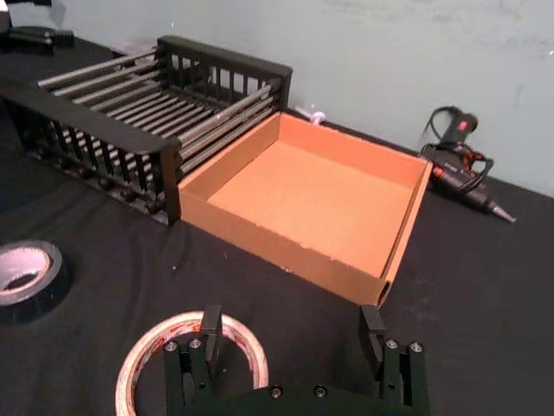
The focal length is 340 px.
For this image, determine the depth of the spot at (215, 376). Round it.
0.22 metres
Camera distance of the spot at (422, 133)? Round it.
0.48 metres
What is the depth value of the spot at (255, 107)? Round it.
0.40 metres
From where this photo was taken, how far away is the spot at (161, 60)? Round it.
0.49 metres
